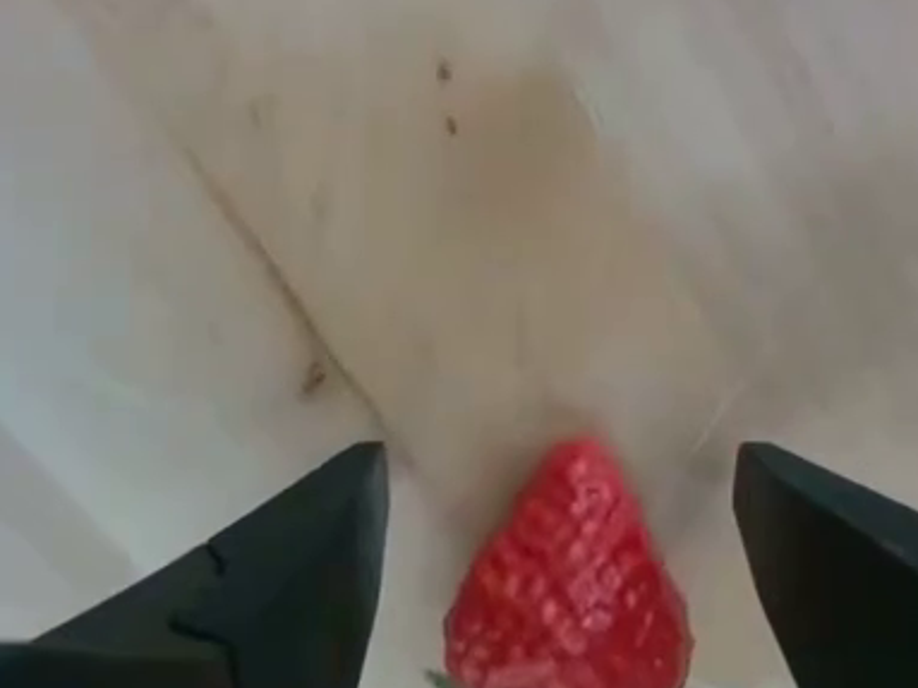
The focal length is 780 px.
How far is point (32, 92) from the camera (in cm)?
9.5
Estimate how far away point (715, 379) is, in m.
0.110
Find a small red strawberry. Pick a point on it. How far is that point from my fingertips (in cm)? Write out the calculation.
Where the fingertips would meet: pixel (583, 474), depth: about 10.9 cm
Small red strawberry: pixel (564, 586), depth: about 10.0 cm
Ahead = object depth - fingertip depth = 10.0 - 10.9 = -0.9 cm
Right of the fingertips: about -0.3 cm
Down from the fingertips: about 1.3 cm
Total distance = sqrt(ahead^2 + right^2 + down^2) = sqrt((-0.9)^2 + (-0.3)^2 + 1.3^2) = 1.6 cm
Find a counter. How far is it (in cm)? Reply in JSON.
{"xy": [106, 200], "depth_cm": 9.9}
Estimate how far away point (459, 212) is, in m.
0.101
